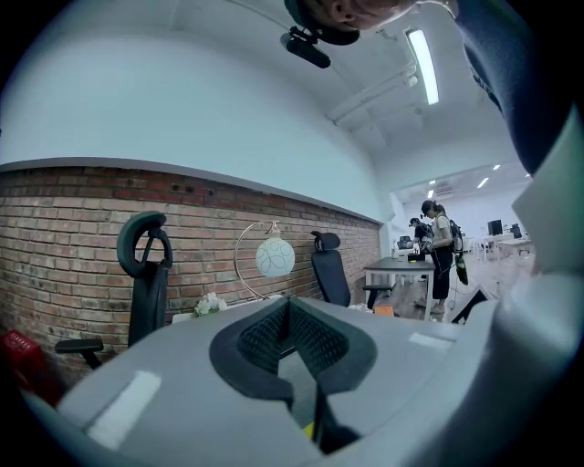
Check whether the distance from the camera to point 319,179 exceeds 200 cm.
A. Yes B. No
B
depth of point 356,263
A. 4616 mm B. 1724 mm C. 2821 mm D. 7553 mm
B
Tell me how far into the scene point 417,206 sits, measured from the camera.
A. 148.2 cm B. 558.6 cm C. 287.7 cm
B
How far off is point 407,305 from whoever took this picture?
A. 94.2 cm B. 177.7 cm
B
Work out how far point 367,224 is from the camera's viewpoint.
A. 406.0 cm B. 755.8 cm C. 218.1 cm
C
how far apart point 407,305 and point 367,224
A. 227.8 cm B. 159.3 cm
B
